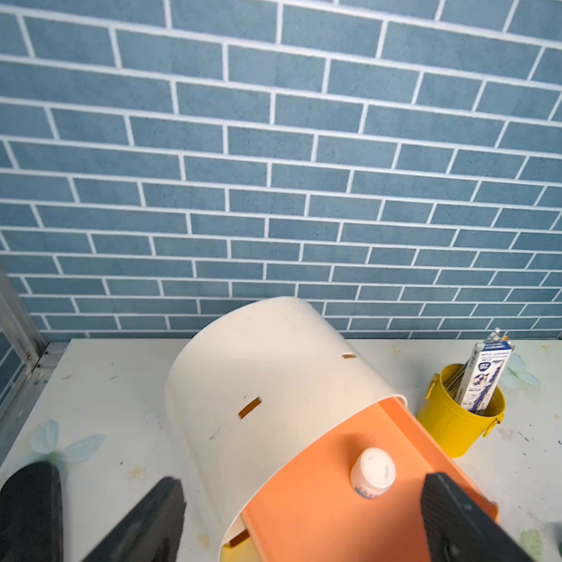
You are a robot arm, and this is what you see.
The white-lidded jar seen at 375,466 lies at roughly 283 millimetres from the camera.
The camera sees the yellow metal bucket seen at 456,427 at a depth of 479 millimetres.
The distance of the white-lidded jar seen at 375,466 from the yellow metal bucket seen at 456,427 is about 261 millimetres.
